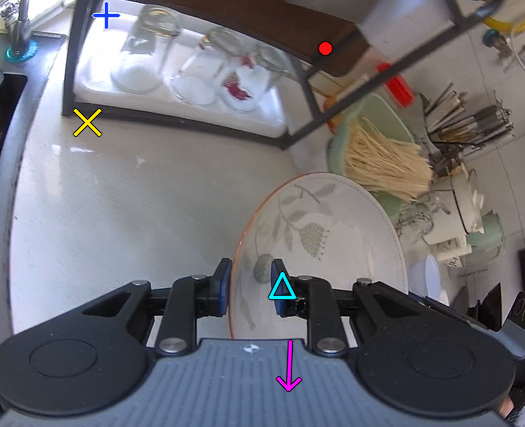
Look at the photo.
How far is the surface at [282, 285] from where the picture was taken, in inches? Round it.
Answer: ~4 inches
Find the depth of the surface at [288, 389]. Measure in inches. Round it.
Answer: ~2 inches
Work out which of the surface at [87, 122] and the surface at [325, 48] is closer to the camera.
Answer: the surface at [87, 122]
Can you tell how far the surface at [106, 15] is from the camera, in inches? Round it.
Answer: ~9 inches
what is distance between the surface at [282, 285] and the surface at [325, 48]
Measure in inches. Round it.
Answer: ~12 inches
